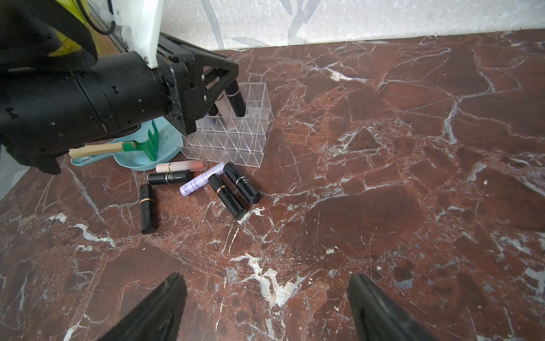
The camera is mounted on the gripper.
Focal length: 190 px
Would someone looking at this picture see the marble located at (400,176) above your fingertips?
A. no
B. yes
B
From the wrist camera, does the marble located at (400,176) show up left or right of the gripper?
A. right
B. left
A
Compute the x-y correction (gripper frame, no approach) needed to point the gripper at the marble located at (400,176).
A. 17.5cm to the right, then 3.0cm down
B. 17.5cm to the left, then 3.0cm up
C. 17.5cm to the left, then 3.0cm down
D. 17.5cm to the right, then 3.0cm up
A
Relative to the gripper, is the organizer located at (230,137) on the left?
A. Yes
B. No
A
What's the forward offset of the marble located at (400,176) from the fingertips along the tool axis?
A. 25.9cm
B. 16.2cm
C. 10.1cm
B
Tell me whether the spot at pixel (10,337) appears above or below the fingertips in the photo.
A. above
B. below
B
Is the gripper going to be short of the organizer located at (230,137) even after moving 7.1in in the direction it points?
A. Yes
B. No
A
